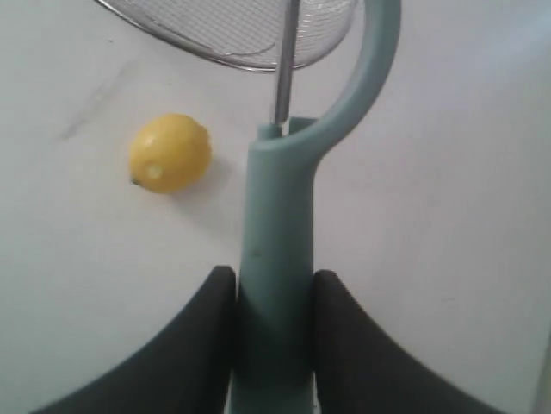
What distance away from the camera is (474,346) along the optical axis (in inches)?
15.74

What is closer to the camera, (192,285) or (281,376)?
(281,376)

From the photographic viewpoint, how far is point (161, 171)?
306 mm

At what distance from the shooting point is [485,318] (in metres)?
0.411

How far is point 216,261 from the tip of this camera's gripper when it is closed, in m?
0.237

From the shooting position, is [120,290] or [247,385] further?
[120,290]

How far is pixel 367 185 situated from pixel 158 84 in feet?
0.699

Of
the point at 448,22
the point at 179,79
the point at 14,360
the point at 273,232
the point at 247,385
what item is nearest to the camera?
the point at 247,385

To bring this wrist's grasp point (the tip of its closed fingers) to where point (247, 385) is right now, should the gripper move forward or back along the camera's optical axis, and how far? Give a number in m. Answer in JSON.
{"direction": "back", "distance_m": 0.054}

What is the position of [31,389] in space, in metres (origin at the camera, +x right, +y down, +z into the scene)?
(-0.165, 0.136, 0.291)

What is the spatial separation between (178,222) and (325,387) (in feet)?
0.979

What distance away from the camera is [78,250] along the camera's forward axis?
321 millimetres

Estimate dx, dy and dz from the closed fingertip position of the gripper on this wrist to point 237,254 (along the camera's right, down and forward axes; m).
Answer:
(-0.033, 0.022, 0.238)

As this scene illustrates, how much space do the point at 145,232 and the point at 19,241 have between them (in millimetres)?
87

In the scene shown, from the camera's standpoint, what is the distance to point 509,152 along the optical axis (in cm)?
47.0

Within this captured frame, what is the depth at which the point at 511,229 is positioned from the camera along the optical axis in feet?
1.464

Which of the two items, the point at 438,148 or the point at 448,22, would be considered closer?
the point at 438,148

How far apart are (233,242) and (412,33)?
307 mm

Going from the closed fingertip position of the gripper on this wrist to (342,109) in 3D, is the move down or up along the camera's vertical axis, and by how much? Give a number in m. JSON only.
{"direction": "up", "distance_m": 0.054}

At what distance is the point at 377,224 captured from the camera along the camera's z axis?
40.2 cm

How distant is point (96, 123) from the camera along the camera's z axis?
0.350 m

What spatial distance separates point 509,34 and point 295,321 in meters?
0.551

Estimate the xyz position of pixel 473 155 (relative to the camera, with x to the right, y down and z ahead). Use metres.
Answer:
(0.213, -0.035, 0.455)

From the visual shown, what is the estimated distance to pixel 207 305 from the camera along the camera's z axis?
0.092 metres

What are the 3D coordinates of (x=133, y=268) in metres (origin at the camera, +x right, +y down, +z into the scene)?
(-0.109, 0.062, 0.329)

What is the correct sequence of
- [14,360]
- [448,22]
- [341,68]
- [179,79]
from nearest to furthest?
[14,360] < [179,79] < [341,68] < [448,22]

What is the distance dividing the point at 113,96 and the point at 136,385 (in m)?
0.335
